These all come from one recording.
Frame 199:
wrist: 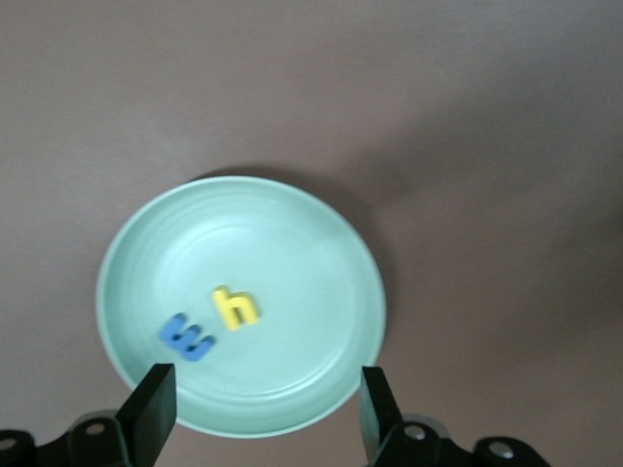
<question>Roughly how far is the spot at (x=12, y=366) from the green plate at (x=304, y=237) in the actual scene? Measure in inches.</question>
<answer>10.2</answer>
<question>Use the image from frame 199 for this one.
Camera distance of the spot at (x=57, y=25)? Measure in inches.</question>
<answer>11.0</answer>
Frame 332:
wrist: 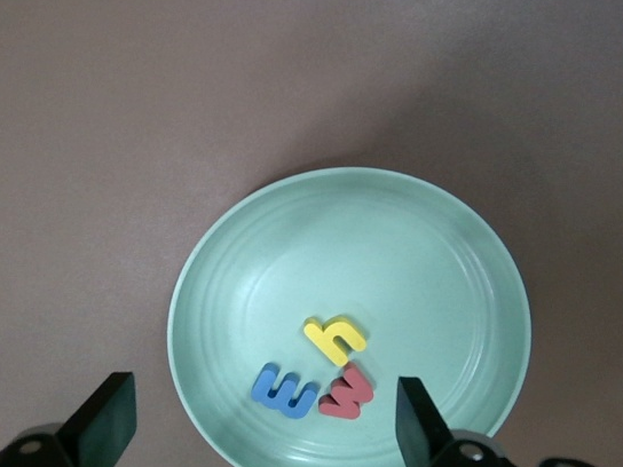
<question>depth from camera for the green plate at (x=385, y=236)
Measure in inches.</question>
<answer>10.0</answer>
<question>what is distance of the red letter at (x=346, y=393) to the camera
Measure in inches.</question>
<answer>10.6</answer>
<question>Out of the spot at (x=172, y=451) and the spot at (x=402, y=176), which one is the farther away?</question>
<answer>spot at (x=172, y=451)</answer>
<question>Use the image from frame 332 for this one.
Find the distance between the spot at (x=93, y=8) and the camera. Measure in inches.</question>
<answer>9.2</answer>
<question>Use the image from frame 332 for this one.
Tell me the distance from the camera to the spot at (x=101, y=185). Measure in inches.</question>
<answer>10.0</answer>
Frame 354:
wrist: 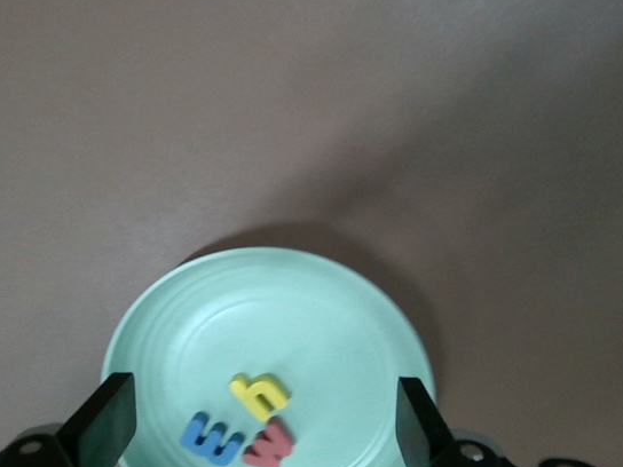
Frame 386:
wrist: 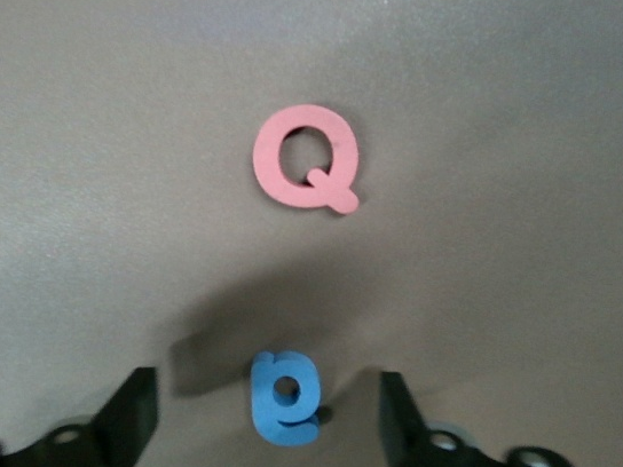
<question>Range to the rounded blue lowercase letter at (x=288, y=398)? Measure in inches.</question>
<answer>6.2</answer>
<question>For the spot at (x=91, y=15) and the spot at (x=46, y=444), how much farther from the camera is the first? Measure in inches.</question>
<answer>1.2</answer>
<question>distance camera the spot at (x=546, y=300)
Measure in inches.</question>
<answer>6.2</answer>
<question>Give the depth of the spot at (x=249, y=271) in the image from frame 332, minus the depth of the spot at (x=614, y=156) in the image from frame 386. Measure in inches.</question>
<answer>4.3</answer>
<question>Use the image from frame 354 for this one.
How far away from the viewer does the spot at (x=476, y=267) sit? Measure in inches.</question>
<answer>10.9</answer>
